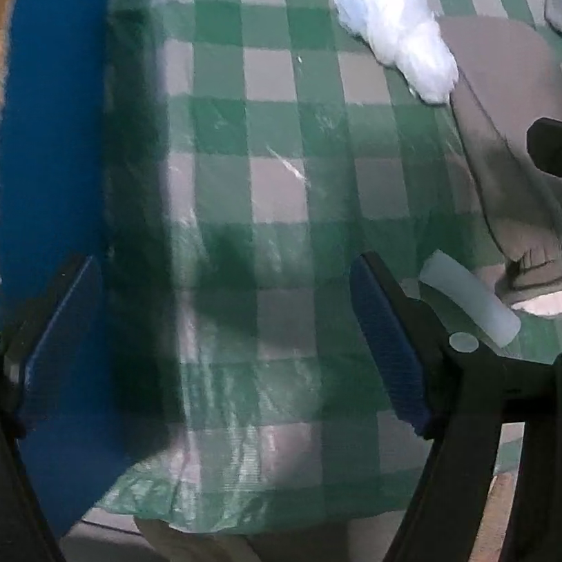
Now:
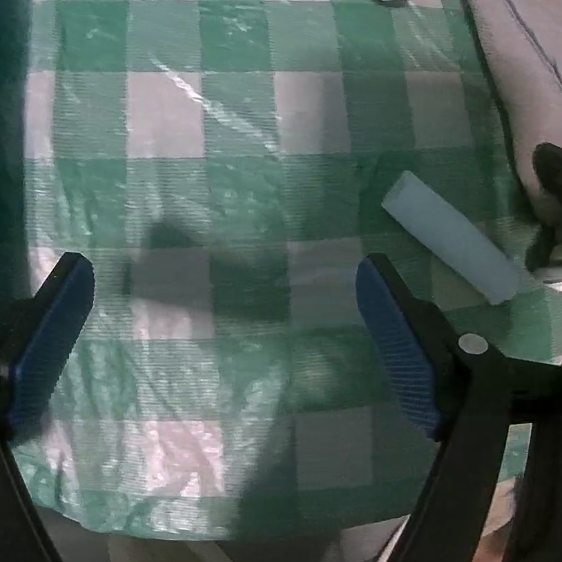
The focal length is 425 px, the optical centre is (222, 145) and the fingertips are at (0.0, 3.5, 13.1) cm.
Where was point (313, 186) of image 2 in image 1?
[383, 243]
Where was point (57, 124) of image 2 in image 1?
[198, 195]
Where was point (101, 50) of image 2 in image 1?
[227, 138]
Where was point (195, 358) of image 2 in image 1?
[304, 373]
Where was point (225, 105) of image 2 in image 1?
[322, 183]
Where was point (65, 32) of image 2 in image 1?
[198, 122]
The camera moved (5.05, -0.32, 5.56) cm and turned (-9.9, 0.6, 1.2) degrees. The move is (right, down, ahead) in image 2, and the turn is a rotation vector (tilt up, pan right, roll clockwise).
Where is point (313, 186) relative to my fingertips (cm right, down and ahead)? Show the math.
In image 1: (383, 243)
Lens distortion: too large to triangulate
Estimated depth ≈ 16.5 cm
Right of the camera = (x - centre x) · depth / focal length = (313 - 222) · 16.5 / 425 = 3.5 cm
Down from the camera = (y - centre y) · depth / focal length = (186 - 145) · 16.5 / 425 = 1.6 cm
From the fingertips = (right, down, depth) - fingertips = (3.5, 1.6, 16.5) - (0.0, 3.5, 13.1) = (3.5, -1.9, 3.4) cm
Between the fingers? no
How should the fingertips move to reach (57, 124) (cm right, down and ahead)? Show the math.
In image 1: (198, 195)
Lens distortion: small
Corrected for the turn = (198, 195) rotated by (9.9, -0.6, -1.2) degrees = (194, 122)
Parallax in x = 194 - 57 = 137 px
Pixels from centre = 194 - 222 = -28 px
Depth = (focal length · move right - pixels from centre · move ahead) / parallax = (425 · 5.05 - (-28) · 5.56) / 137 = (2146.25 - (-155.68)) / 137 = 2301.93 / 137 = 16.8 cm
Right of the camera ≈ -6.9 cm
Down from the camera ≈ -0.9 cm
From the fingertips = (right, down, depth) - fingertips = (-6.9, -0.9, 16.8) - (0.0, 3.5, 13.1) = (-6.9, -4.4, 3.7) cm
Between the fingers? no
